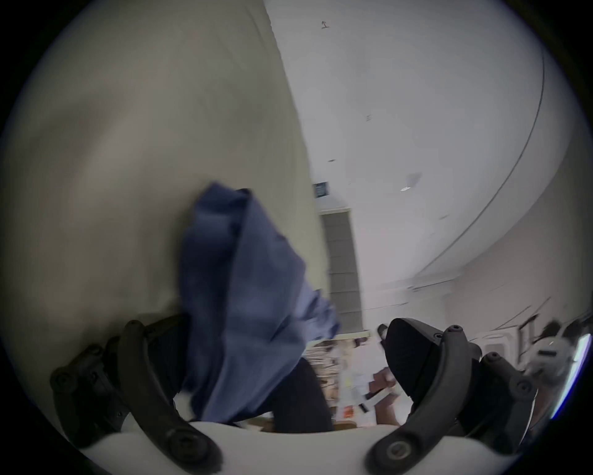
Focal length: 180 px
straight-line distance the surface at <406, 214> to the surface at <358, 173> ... 1.00 metres
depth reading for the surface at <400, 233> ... 2.29 metres
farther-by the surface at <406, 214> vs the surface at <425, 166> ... 0.66 metres
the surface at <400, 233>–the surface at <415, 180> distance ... 1.10 metres
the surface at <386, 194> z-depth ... 1.60 metres
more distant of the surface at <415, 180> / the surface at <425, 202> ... The surface at <425, 202>
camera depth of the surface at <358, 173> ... 1.38 metres
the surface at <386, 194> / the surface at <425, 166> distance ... 0.50 metres
